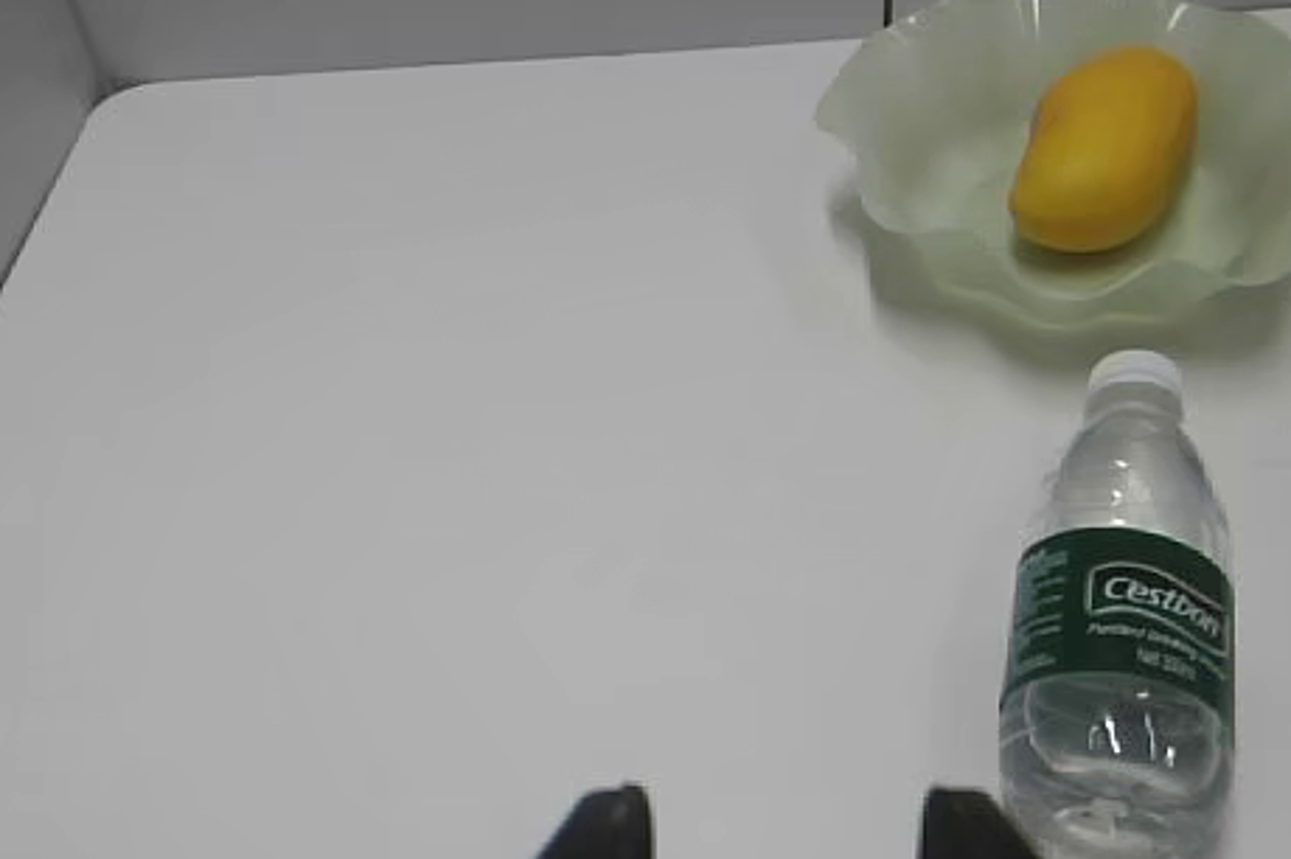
Operator: If you rotated this photo by 180 degrees, would the mango be the higher of the two, compared with the bottle at (x=1121, y=669)?
1) yes 2) no
Robot: 2) no
Operator: The mango lands on which side, left or right, if the image is flipped side-to-side?
1) left 2) right
Robot: 1) left
Operator: Pulling the mango to centre it in the picture: is the leading edge its left or right side?
1) right 2) left
Robot: 2) left
Operator: In a vertically flipped version of this photo, is the bottle at (x=1121, y=669) on the left or right?
1) right 2) left
Robot: 1) right
Operator: With focus locked on the bottle at (x=1121, y=669), does the mango sit in front of the focus or behind the focus?
1) behind the focus 2) in front of the focus
Robot: 1) behind the focus
Operator: Towing the mango and the bottle at (x=1121, y=669) away from the lens together, is the mango the trailing one?
1) yes 2) no
Robot: 2) no
